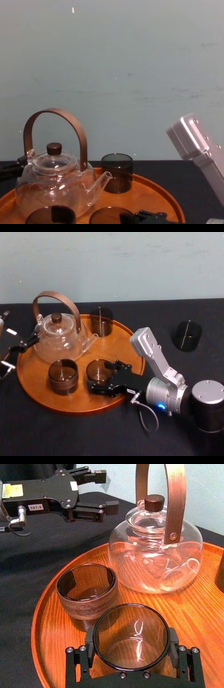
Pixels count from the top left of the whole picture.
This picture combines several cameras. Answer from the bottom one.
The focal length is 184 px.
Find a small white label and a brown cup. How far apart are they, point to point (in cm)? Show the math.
Small white label: pixel (37, 507), depth ≈ 24.8 cm
Brown cup: pixel (86, 593), depth ≈ 26.7 cm
Difference across the image ≈ 13.3 cm
Depth difference = 26.7 − 24.8 = 1.9 cm
Straight-line distance = √(difference across the image² + depth difference²) = √(13.3² + 1.9²) = 13.4 cm
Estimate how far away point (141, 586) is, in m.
0.254
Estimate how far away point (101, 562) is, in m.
0.345
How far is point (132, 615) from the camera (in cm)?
18.8
